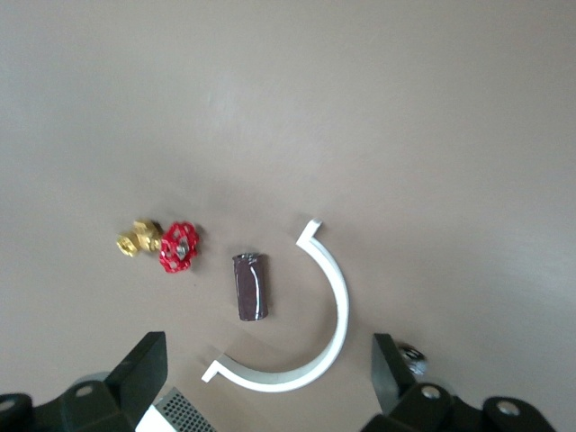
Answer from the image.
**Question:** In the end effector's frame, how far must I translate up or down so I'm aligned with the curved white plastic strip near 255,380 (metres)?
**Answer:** down: 0.112 m

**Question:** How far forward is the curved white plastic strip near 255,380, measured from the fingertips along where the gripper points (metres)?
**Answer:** 0.171 m

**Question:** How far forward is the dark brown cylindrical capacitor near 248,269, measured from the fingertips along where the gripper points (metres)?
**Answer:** 0.168 m

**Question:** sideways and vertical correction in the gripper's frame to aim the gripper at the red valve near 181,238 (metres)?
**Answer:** left: 0.094 m, up: 0.029 m

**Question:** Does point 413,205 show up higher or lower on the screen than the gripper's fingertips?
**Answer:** higher

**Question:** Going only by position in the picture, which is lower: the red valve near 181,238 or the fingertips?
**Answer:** the fingertips

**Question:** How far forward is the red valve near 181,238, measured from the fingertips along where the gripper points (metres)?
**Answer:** 0.171 m

